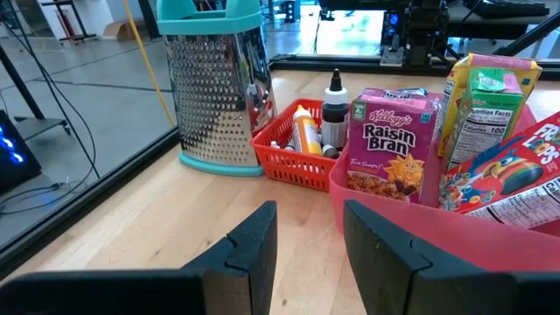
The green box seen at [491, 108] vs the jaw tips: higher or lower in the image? In the image, the green box seen at [491, 108] appears higher than the jaw tips.
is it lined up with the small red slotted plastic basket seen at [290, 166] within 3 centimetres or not nope
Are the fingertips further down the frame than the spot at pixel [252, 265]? Nope.
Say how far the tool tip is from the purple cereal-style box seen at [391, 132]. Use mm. About 173 millimetres from the purple cereal-style box seen at [391, 132].
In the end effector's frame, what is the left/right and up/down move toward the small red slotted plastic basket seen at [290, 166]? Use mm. To center the small red slotted plastic basket seen at [290, 166] on the tool axis, the gripper moves 1 millimetre left and 67 millimetres down.
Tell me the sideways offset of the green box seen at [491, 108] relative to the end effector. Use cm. About 18.0 centimetres right.
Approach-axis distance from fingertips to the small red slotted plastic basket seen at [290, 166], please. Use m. Roughly 0.218 metres.
